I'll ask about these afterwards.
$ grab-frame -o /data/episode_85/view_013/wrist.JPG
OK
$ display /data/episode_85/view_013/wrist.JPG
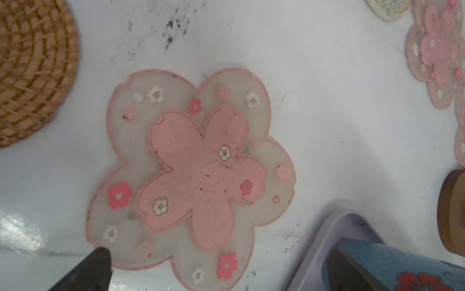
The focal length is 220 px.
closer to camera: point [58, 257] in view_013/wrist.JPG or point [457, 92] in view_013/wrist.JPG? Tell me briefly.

Point [58, 257] in view_013/wrist.JPG is closer to the camera.

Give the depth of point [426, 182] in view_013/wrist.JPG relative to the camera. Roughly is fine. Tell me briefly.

Point [426, 182] in view_013/wrist.JPG sits about 0.30 m away.

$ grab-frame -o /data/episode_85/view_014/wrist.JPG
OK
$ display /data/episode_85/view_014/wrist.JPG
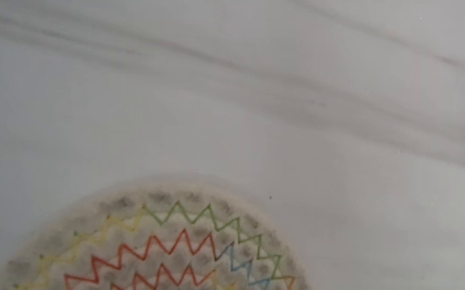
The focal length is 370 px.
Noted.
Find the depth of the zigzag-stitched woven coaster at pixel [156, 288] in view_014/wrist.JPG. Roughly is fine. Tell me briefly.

Looks like 0.11 m.

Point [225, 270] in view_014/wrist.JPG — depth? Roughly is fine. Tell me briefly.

It's about 0.12 m away.

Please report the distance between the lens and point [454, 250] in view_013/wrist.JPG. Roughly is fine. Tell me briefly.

I'd say 0.32 m.

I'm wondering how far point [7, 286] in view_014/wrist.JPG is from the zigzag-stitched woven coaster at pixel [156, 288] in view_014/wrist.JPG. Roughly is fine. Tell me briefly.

roughly 0.04 m

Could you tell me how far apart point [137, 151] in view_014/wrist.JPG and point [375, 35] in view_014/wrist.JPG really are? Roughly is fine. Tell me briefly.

Straight line: 0.10 m.

